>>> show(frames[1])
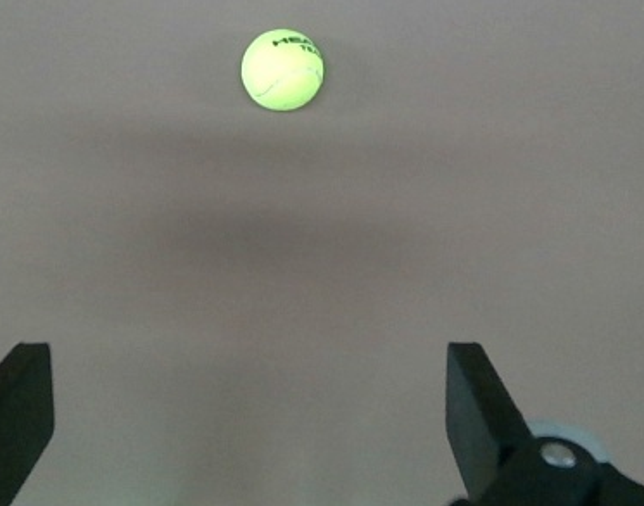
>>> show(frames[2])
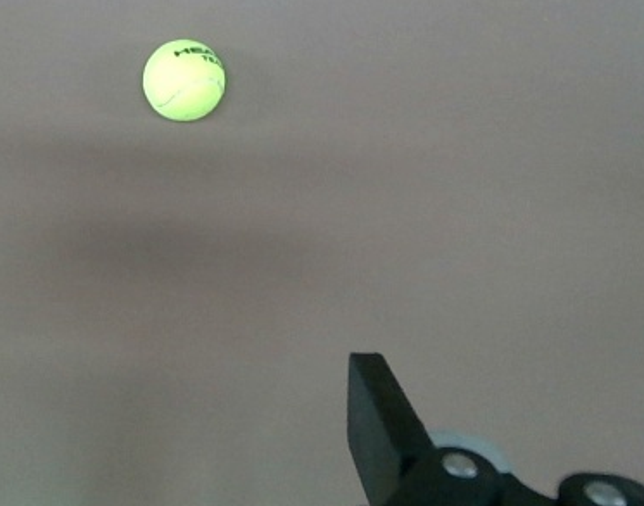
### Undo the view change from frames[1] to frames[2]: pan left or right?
left

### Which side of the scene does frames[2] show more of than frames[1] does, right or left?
right

